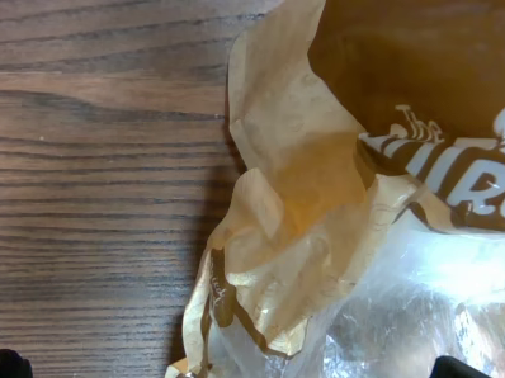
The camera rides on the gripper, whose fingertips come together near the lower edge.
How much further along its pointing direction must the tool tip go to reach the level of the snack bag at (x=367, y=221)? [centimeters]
approximately 0.9 cm
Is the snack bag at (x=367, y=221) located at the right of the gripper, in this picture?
yep
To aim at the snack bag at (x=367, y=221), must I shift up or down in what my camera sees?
up
